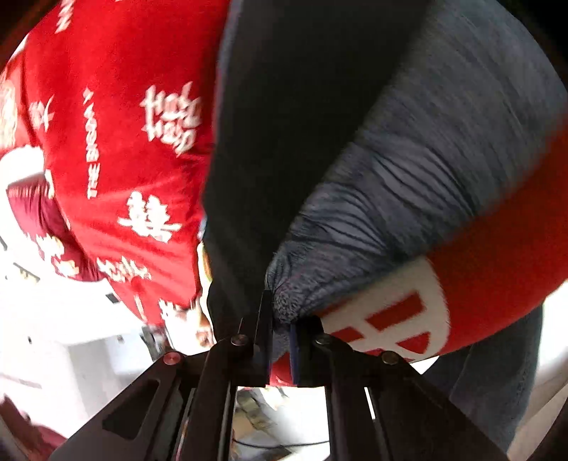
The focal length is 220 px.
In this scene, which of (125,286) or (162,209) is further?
(125,286)

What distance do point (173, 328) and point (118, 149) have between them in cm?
115.0

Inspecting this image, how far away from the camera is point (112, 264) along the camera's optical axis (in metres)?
0.726

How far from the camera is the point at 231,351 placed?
0.073 metres

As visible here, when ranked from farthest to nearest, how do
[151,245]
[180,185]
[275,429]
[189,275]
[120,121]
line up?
[275,429], [189,275], [151,245], [180,185], [120,121]

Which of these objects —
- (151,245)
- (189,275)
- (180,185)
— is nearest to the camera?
(180,185)

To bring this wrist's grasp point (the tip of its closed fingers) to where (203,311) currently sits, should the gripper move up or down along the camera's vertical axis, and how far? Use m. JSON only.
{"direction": "down", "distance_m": 0.285}

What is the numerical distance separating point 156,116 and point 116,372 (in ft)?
11.429

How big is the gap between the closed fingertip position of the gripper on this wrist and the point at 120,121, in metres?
0.506

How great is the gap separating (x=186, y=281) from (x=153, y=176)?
52.9 centimetres

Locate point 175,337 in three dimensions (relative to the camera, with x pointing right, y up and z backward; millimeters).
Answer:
(-675, -628, -1212)

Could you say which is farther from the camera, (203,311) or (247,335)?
(203,311)

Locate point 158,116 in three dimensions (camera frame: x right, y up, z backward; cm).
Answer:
(-25.1, 26.0, -35.0)

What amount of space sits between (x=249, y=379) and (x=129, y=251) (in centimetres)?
80.8

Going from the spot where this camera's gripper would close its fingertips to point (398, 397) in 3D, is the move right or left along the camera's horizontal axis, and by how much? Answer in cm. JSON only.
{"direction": "right", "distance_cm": 3.5}

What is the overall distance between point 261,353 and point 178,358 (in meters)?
0.032

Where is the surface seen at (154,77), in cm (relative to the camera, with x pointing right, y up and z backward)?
(-23.0, 30.4, -26.8)

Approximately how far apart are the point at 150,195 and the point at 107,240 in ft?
1.045

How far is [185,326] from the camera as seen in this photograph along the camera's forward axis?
108.4 centimetres

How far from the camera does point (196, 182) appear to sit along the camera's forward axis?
51.4 cm

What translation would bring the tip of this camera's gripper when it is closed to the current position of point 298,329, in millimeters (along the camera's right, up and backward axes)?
(7, -3, 37)

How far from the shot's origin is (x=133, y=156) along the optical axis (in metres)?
0.414

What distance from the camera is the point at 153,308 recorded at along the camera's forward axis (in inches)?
45.50

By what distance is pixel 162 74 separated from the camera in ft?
0.873

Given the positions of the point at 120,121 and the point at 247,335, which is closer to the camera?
the point at 247,335

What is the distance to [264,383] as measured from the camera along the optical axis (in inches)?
2.59

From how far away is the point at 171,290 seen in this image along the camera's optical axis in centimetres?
94.1
